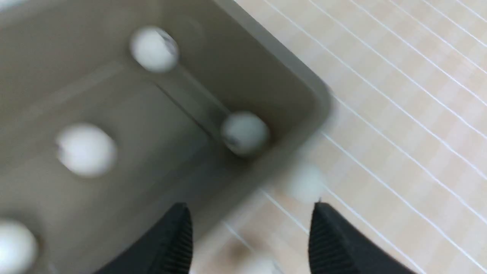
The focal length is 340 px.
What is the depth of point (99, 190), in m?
0.295
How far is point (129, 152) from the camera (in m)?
0.314
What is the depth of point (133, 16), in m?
0.333
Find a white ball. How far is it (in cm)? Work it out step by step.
Pixel: (154, 50)
Opposite edges: (140, 64), (169, 35)
Span in pixels = √((169 − 140)² + (64 − 35)²) = 41 px
Physical span ≈ 4.1 cm
Depth = focal length × physical span / span in pixels = 340 × 4.1 / 41 = 34.0 cm
